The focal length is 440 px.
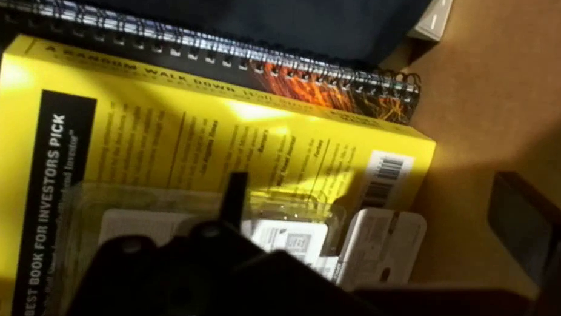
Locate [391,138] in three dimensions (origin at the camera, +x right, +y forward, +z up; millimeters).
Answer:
(60, 240, 11)

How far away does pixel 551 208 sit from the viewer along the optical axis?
0.129 meters

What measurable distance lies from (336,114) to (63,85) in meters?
0.133

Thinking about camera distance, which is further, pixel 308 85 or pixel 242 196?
pixel 308 85

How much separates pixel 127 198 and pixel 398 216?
0.463ft

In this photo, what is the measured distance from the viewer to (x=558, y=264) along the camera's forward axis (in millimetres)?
95

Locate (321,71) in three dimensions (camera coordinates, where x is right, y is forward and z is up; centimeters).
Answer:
(2.2, 24.2, 4.7)

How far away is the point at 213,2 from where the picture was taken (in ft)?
0.722

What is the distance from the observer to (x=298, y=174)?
0.235 m

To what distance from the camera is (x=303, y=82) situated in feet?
0.793

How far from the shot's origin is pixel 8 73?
178 mm

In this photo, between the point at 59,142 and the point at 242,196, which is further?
the point at 59,142

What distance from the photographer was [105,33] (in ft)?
0.698

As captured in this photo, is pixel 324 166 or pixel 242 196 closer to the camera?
pixel 242 196

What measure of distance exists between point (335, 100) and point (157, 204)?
4.39 inches

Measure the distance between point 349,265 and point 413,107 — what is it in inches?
3.97

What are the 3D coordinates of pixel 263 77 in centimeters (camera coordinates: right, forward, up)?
(-0.9, 23.5, 4.3)

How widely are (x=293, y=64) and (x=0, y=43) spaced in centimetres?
13.8

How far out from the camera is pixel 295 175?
0.768 feet

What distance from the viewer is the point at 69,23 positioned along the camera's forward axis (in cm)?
20.7

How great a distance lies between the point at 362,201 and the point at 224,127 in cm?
9.0
